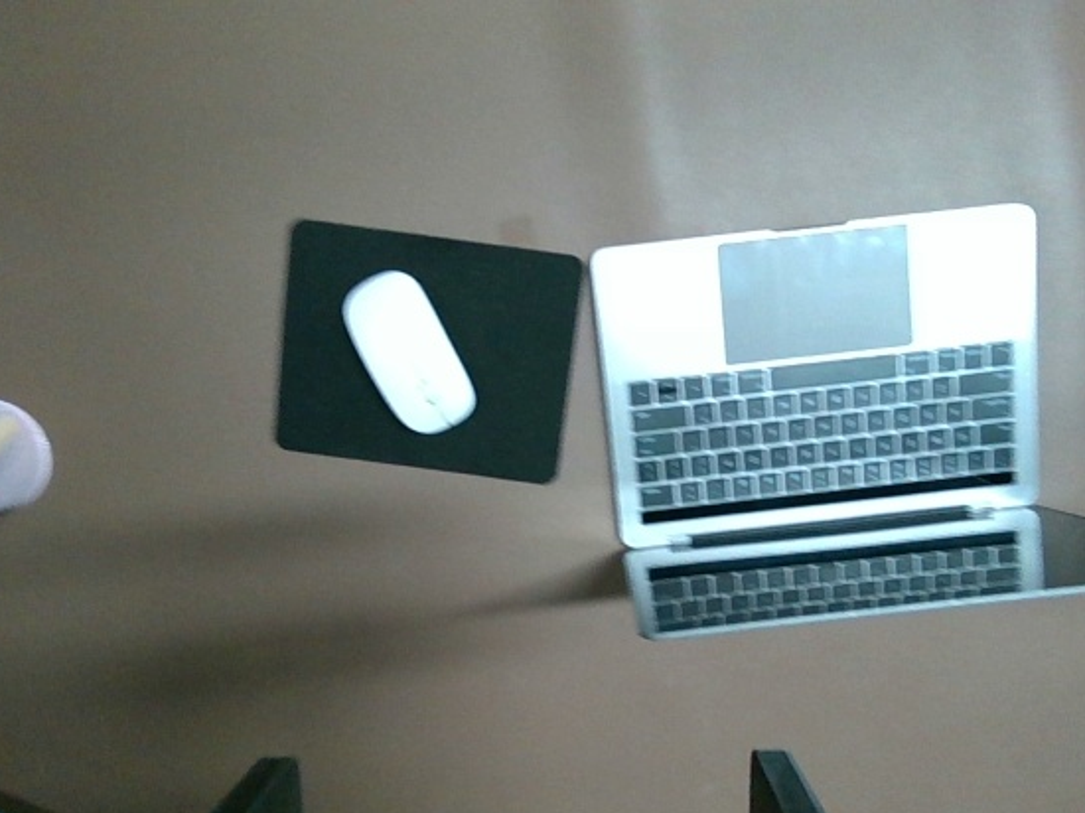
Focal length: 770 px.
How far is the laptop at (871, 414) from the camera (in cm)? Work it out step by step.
Physical span ~ 30.4 cm
Edge pixels: (610, 443), (1036, 397)
Span in the image = sqrt((1036 - 610)**2 + (443 - 397)**2) = 428 px
Distance = focal length * physical span / span in the image = 770 * 30.4 / 428 = 54.7 cm
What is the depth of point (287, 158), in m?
0.519
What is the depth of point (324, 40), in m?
0.507
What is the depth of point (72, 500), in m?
0.557
